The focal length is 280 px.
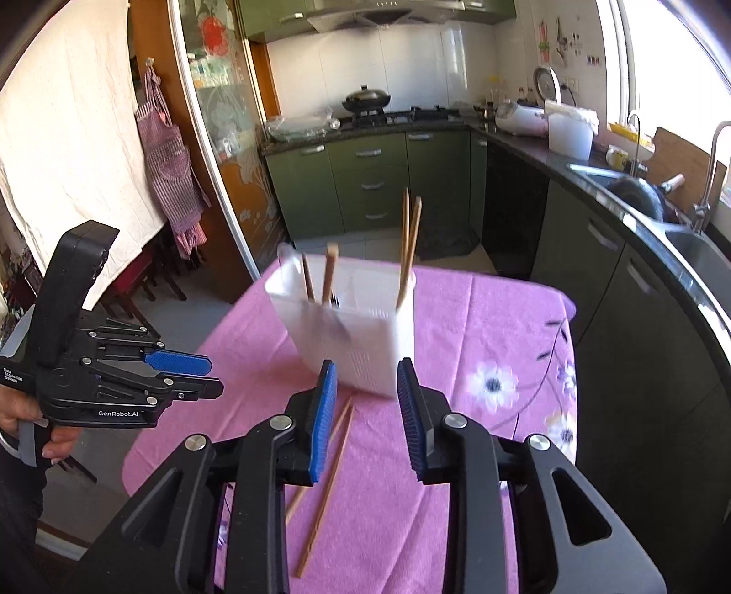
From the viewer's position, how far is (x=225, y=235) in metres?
1.30

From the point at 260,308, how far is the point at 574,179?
910 mm

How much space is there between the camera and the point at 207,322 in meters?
1.61

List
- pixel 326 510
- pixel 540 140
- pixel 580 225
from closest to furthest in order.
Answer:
1. pixel 326 510
2. pixel 580 225
3. pixel 540 140

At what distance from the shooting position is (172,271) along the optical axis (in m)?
2.14

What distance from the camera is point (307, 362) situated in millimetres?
355

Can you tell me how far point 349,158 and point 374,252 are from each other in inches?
25.65

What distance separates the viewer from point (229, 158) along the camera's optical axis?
120.8cm

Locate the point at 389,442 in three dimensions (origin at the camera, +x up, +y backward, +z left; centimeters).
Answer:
(-16.2, -29.4, -3.1)

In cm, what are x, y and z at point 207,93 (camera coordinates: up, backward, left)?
(101.1, -92.7, 75.4)

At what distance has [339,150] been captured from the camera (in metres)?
1.53

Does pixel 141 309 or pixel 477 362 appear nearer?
pixel 477 362

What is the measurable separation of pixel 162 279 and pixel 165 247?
1.284 feet

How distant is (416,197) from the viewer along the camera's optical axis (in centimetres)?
174.8

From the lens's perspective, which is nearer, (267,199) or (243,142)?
(243,142)

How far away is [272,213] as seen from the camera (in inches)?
68.60

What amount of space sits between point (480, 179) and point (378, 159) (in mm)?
628
